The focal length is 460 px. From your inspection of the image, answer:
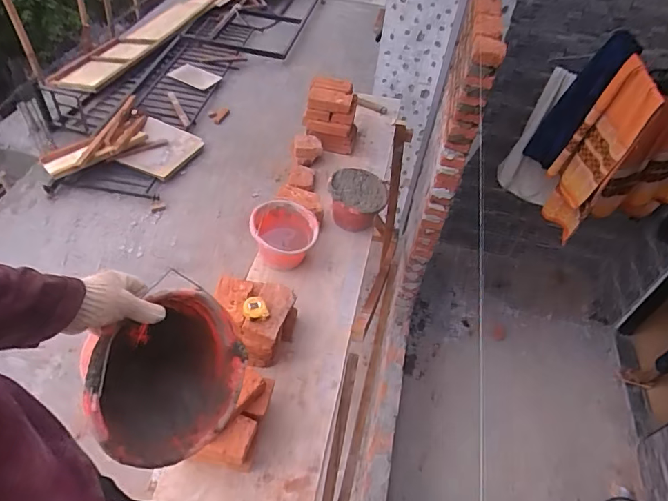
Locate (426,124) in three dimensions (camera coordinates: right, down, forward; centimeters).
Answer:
(55.1, -75.3, 277.2)

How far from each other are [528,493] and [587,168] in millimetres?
1622

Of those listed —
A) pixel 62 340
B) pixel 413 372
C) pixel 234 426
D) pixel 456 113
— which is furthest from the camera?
pixel 413 372

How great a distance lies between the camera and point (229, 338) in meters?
0.74

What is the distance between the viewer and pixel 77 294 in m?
0.53

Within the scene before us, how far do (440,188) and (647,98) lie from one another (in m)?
0.81

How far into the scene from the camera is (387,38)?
2570mm

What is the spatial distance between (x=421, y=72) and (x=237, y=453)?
2252 millimetres

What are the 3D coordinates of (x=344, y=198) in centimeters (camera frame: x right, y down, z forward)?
(3.9, -20.2, 179.6)

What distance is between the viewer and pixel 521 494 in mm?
2333

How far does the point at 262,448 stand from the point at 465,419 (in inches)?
61.71

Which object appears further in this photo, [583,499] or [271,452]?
[583,499]

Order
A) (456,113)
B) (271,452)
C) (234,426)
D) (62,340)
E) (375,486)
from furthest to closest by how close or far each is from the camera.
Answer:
(375,486), (456,113), (271,452), (234,426), (62,340)

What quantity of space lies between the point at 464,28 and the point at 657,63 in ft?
3.30

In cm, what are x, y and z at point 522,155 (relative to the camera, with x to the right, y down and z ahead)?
(92.2, -46.5, 227.5)

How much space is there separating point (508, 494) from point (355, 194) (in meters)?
1.73

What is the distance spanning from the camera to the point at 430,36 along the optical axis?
2470 mm

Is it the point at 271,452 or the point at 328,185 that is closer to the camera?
the point at 271,452

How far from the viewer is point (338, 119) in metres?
2.05

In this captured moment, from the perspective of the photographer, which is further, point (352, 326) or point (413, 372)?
point (413, 372)

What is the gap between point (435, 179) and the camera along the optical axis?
2059 mm

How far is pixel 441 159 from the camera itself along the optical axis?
1.96 meters

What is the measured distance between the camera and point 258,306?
129.0 centimetres
